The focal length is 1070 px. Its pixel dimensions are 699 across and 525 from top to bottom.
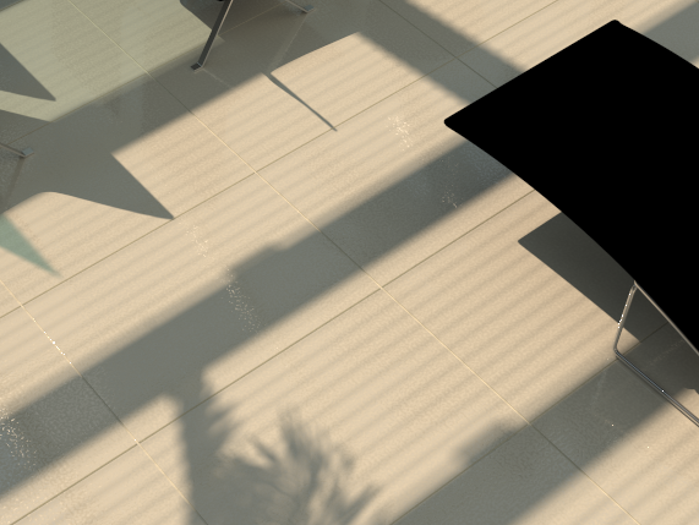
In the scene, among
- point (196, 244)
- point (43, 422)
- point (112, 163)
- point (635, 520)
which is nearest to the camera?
point (635, 520)

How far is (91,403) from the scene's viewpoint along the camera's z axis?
3.86 meters

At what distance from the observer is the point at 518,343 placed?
13.2 feet

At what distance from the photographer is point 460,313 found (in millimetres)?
4129

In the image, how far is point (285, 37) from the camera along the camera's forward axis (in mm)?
5234

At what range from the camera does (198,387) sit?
12.8ft

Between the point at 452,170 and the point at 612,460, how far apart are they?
151cm

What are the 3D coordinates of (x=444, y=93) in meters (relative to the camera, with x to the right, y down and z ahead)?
(0.42, -0.72, 4.96)

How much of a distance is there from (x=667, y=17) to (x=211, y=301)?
263cm

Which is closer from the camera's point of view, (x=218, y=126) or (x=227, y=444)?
(x=227, y=444)

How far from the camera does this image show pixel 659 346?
13.2 feet

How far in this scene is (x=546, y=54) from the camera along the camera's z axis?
16.9 ft

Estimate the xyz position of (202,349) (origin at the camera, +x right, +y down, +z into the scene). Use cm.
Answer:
(-55, 32, 402)

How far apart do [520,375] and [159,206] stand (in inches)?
65.2

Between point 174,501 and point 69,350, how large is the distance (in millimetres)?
794

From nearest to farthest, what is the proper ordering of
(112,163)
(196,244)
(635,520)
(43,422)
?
(635,520) < (43,422) < (196,244) < (112,163)

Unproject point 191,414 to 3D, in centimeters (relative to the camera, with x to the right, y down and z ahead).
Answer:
(-57, 54, 382)

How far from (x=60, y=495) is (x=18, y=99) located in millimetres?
2080

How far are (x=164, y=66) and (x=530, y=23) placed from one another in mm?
1702

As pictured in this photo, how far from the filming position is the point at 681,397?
387cm

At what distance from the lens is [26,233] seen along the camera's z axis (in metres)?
4.42

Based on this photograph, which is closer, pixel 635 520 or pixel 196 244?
pixel 635 520

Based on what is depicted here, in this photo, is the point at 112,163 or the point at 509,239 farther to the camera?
the point at 112,163
